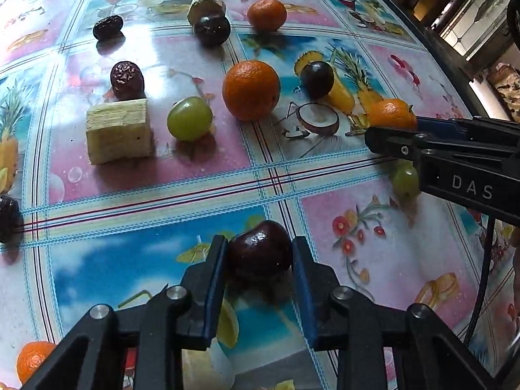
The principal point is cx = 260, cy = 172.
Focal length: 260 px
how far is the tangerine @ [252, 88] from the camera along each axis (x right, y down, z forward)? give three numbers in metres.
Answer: -0.004, -0.048, 0.140
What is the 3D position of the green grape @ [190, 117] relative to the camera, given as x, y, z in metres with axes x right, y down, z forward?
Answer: -0.037, -0.031, 0.136
